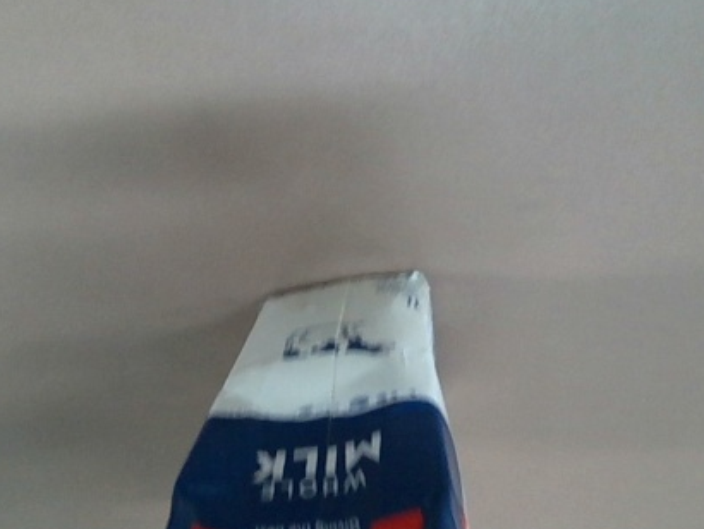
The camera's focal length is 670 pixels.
1. Is the spot at pixel (11, 495) less than 20 cm out from the lens?
No
2. Is the spot at pixel (543, 413) less than 10 cm out from the lens?
No
3. Is the spot at pixel (103, 102) less than 10 cm out from the lens?
No
4. Is the spot at pixel (481, 182) less than 10 cm out from the lens?
No
5. Is the spot at pixel (414, 131) less than 40 cm out from the lens?
Yes
6. Is the spot at pixel (151, 109) less than 10 cm out from the lens?
No
7. depth from camera for the spot at pixel (129, 260)
29 cm
